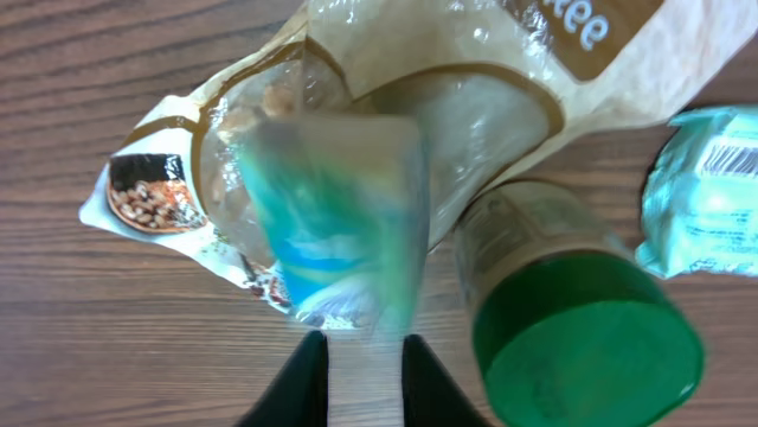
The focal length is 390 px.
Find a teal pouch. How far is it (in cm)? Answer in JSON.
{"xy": [701, 190], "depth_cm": 15.6}
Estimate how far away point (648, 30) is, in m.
0.120
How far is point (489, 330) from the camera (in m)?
0.123
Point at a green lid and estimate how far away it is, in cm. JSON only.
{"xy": [588, 349], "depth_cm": 11.4}
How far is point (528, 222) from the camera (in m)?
0.145
